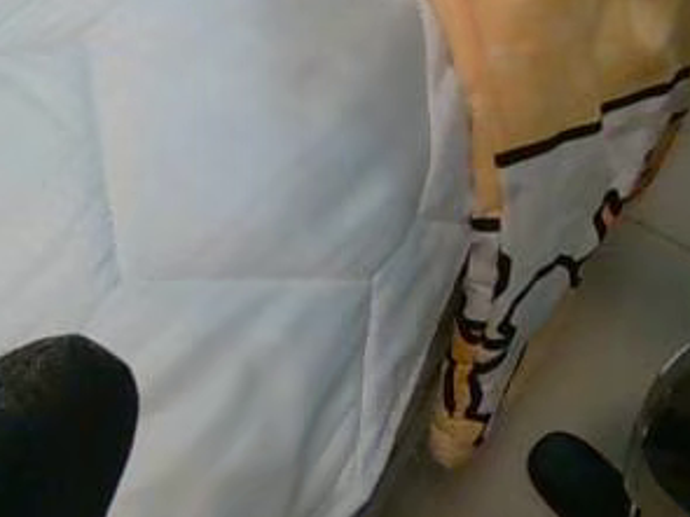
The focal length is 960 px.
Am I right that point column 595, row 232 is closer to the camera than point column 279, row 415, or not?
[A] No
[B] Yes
A

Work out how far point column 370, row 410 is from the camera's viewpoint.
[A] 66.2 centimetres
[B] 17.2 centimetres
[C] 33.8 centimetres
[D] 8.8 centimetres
C

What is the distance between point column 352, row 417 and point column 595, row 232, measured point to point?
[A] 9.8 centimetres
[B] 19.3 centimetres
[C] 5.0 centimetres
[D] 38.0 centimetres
B

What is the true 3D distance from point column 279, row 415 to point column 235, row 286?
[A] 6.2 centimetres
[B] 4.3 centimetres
B

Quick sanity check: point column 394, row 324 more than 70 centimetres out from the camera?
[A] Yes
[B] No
B

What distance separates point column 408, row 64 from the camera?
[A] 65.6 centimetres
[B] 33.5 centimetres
B

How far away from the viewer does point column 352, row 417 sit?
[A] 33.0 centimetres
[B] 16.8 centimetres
A

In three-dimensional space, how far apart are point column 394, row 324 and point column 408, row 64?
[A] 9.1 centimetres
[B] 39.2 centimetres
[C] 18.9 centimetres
A

